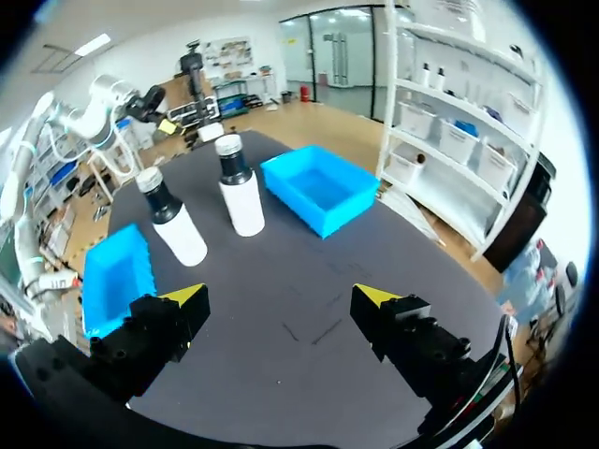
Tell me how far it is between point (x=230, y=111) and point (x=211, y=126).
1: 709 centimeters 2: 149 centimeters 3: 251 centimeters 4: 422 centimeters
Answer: 2
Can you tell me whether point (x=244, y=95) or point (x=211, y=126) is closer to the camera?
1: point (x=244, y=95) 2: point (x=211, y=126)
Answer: 2
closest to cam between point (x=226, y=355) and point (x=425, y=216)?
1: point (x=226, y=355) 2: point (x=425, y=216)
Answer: 1
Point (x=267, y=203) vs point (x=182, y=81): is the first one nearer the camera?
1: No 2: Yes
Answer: 2
